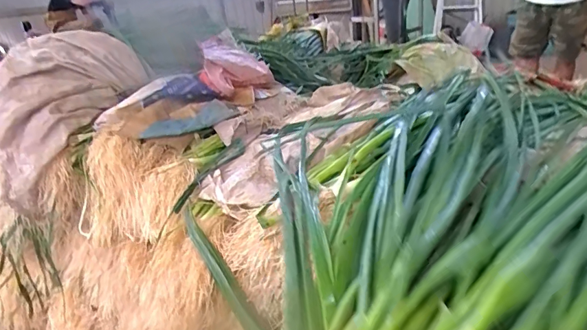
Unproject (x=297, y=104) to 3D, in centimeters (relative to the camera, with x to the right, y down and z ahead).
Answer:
(1.0, -13.7, 101.1)

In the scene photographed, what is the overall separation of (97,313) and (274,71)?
2.309 feet

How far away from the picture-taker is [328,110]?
95.6 cm

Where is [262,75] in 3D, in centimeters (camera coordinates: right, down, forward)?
(-7.5, -21.2, 105.6)

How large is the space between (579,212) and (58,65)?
985 millimetres

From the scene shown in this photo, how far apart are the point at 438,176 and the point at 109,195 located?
0.613 m

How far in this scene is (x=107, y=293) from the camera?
0.848 m

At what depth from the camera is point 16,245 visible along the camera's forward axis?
0.955m

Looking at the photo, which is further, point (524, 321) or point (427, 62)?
point (427, 62)

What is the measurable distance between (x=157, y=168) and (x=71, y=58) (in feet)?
1.201

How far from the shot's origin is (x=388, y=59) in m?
1.642

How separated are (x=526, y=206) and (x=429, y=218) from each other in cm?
10.7

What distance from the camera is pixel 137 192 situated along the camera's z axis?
2.578 ft

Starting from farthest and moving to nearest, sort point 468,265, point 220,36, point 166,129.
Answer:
point 220,36
point 166,129
point 468,265

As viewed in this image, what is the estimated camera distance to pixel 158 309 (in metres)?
0.701

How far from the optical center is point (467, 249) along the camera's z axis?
378 mm

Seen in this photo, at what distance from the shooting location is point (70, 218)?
2.916 ft

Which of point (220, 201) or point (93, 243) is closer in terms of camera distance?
point (220, 201)

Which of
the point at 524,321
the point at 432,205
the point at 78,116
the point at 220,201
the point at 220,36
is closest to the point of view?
the point at 524,321

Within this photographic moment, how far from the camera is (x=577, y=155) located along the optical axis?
497 mm

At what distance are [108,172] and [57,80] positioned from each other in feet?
0.850

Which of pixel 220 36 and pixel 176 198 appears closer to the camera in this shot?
pixel 176 198

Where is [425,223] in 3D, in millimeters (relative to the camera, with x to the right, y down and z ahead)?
(118, 52, 395)
